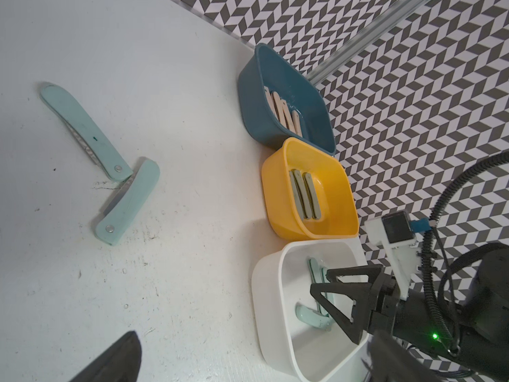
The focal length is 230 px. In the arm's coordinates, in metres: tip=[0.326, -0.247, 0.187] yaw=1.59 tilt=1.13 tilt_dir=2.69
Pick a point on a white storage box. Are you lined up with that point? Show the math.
White storage box: pixel (304, 351)
Where the gripper would land if lowered straight down: (113, 336)
Error right in the picture ~ 0.286 m
Error up in the picture ~ -0.021 m
Picture right, in the arm's axes = (cos(yaw), sin(yaw)) = (cos(1.59), sin(1.59)) = (-0.019, 1.000)
Picture up, in the arm's axes = (-sin(yaw), cos(yaw)) = (-1.000, -0.019)
Move = error right * picture right + error up * picture up = 0.286 * (-0.019, 1.000) + (-0.021) * (-1.000, -0.019) = (0.016, 0.286) m
Goal = tip + move = (0.326, -0.247) + (0.016, 0.286) = (0.342, 0.039) m
Distance to move = sqrt(0.016**2 + 0.286**2) = 0.286 m
Lined up (within 0.02 m)? 0.286 >= 0.02, so no
